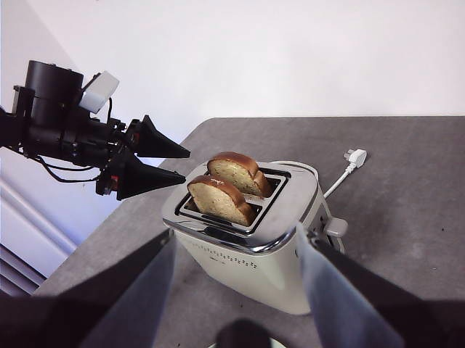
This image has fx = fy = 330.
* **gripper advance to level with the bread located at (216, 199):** 29.6 cm.
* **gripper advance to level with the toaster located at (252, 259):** 22.8 cm.
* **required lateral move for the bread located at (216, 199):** Left.
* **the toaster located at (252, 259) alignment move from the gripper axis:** Right: 1.8 cm; down: 17.7 cm.
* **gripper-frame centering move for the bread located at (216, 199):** Left: 2.9 cm; down: 12.6 cm.
